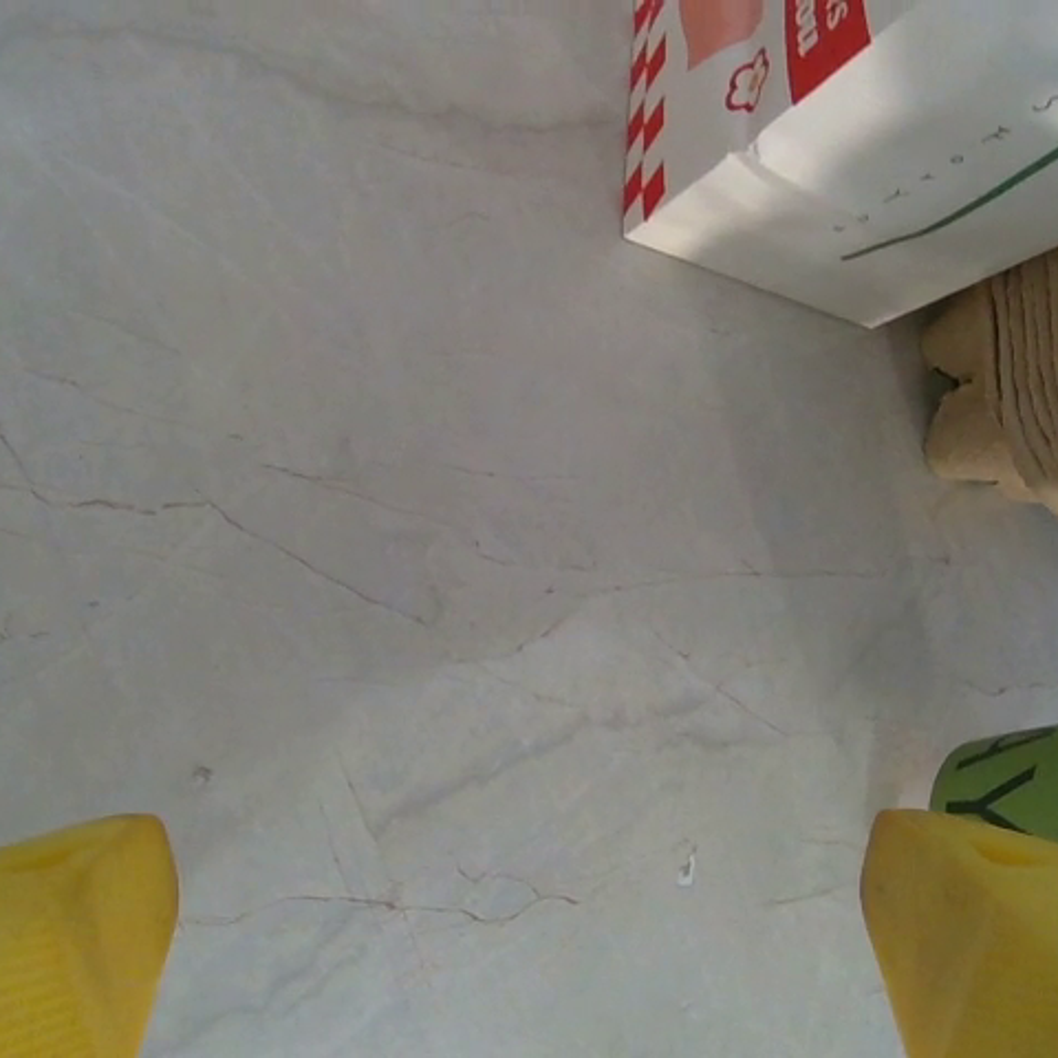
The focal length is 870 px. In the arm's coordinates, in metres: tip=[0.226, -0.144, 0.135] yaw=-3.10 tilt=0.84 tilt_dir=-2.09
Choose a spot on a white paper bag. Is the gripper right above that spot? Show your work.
White paper bag: pixel (920, 135)
Going straight down, the gripper lands at: (246, 796)
Offset right in the picture: about 0.132 m
Offset up in the picture: about 0.156 m
Picture right, in the arm's axes = (cos(yaw), sin(yaw)) = (cos(-3.10), sin(-3.10)) = (-0.999, -0.042)
Picture up, in the arm's axes = (-sin(yaw), cos(yaw)) = (0.042, -0.999)
Move = offset right * picture right + offset up * picture up = 0.132 * (-0.999, -0.042) + 0.156 * (0.042, -0.999) = (-0.125, -0.161) m
Target = tip + move = (0.226, -0.144) + (-0.125, -0.161) = (0.101, -0.305) m
Length of the move = sqrt((-0.125)^2 + (-0.161)^2) = 0.204 m
Lined up (within 0.02 m)? 0.204 >= 0.02, so no
